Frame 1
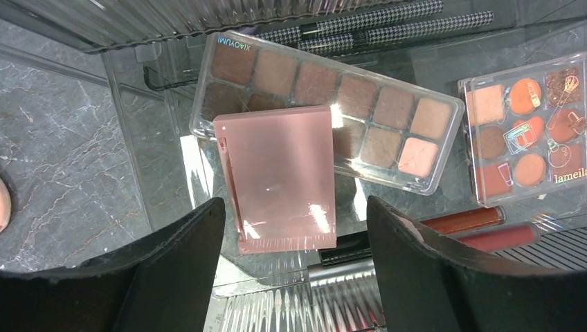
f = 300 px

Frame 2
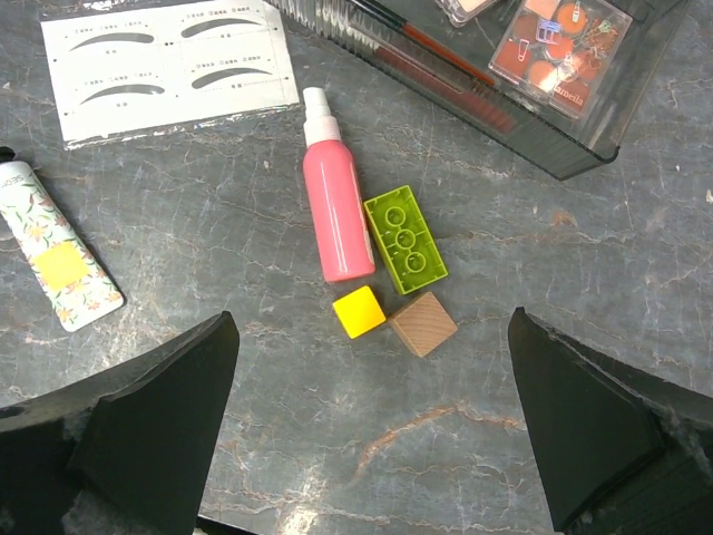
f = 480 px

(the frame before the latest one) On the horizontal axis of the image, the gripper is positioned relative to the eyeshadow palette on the left.
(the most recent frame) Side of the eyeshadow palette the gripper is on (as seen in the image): left
